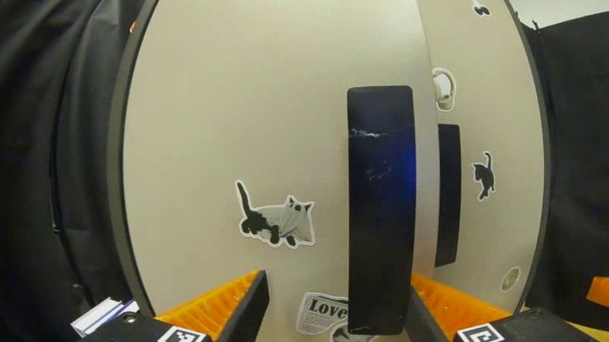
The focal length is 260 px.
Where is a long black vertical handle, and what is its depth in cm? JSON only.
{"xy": [382, 133], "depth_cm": 12.0}
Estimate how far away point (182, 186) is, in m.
0.164
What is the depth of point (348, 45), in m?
0.153
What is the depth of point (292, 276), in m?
0.152
